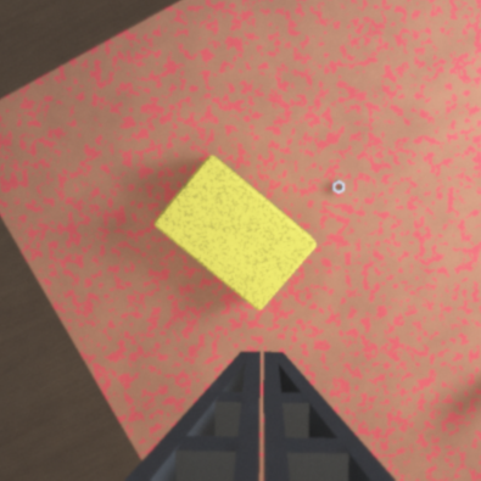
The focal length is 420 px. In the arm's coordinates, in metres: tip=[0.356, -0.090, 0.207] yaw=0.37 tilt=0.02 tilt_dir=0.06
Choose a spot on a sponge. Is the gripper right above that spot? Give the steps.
Sponge: at (235, 231)
Spot straight below the gripper: (256, 224)
Gap right in the picture: about -0.016 m
Gap up in the picture: about -0.006 m
Picture right, in the arm's axes = (cos(yaw), sin(yaw)) = (cos(0.37), sin(0.37)) = (0.932, 0.362)
Picture up, in the arm's axes = (-sin(yaw), cos(yaw)) = (-0.362, 0.932)
Move = gap right * picture right + gap up * picture up = -0.016 * (0.932, 0.362) + (-0.006) * (-0.362, 0.932) = (-0.013, -0.011) m
Target = tip + move = (0.356, -0.090) + (-0.013, -0.011) = (0.343, -0.101) m
Distance to move = sqrt((-0.013)^2 + (-0.011)^2) = 0.017 m
Lined up (within 0.02 m)? 0.017 < 0.02, so yes
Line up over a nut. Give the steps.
Nut: at (341, 189)
Spot straight below the gripper: (256, 224)
Gap right in the picture: about 0.070 m
Gap up in the picture: about 0.025 m
Picture right, in the arm's axes = (cos(yaw), sin(yaw)) = (cos(0.37), sin(0.37)) = (0.932, 0.362)
Picture up, in the arm's axes = (-sin(yaw), cos(yaw)) = (-0.362, 0.932)
Move = gap right * picture right + gap up * picture up = 0.070 * (0.932, 0.362) + 0.025 * (-0.362, 0.932) = (0.056, 0.049) m
Target = tip + move = (0.356, -0.090) + (0.056, 0.049) = (0.412, -0.041) m
Distance to move = sqrt(0.056^2 + 0.049^2) = 0.074 m
Lined up before the move (within 0.02 m)? 0.074 >= 0.02, so no
